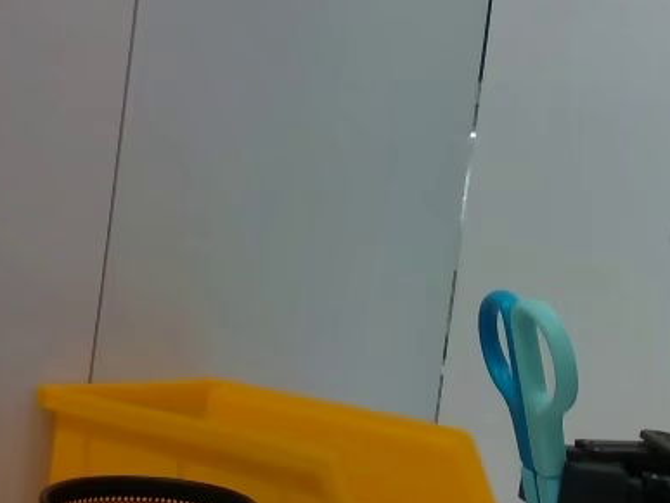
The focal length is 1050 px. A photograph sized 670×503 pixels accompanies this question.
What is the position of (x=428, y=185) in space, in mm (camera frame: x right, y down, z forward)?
(78, -55, 874)

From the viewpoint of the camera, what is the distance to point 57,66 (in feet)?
1.80

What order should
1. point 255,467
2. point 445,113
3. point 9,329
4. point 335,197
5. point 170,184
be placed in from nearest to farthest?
point 255,467 < point 9,329 < point 170,184 < point 335,197 < point 445,113

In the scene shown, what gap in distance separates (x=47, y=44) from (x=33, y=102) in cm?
3.1

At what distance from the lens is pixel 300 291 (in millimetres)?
741

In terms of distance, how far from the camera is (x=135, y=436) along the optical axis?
0.52m

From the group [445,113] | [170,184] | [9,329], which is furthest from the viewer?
[445,113]

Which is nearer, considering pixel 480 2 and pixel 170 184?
pixel 170 184

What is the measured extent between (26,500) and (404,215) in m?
0.39

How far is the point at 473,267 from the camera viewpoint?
91.8cm

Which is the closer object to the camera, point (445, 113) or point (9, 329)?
point (9, 329)

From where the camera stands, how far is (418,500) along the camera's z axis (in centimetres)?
57.5

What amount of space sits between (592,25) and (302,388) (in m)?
0.39

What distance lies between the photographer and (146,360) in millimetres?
623

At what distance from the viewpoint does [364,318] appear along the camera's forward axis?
0.82m

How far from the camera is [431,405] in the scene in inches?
36.26

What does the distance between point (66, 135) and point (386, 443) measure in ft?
0.78

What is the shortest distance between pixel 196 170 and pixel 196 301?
8.1 centimetres

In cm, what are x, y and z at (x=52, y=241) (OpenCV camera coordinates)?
(-14.6, -0.5, 55.7)

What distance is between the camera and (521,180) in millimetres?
900

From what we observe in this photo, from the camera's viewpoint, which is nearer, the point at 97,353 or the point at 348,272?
the point at 97,353

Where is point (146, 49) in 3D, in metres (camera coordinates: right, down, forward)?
(-0.105, -0.113, 0.599)

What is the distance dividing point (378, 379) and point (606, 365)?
0.19 meters
